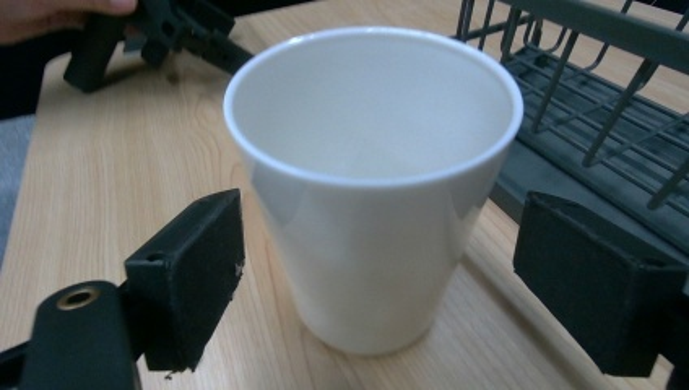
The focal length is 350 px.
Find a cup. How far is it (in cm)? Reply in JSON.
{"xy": [374, 109], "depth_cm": 12.9}
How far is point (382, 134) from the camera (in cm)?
13.4
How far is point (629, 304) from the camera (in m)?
0.063
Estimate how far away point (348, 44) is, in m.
0.116
